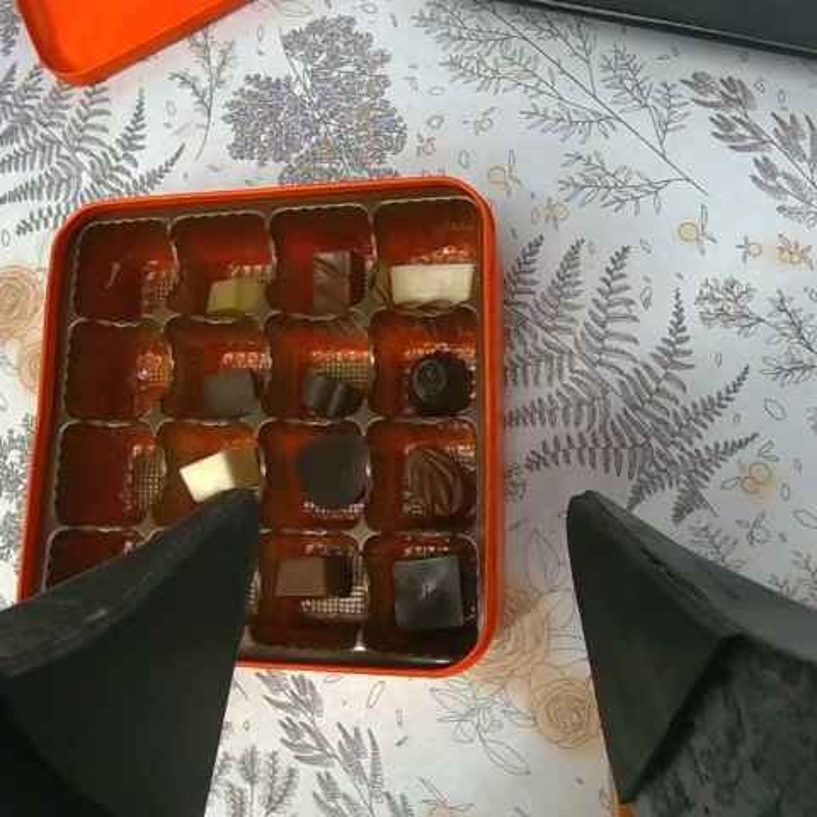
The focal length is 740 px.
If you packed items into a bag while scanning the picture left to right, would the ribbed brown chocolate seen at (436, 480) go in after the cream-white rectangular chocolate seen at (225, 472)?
yes
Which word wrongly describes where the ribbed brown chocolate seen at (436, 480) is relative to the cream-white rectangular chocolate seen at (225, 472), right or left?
left
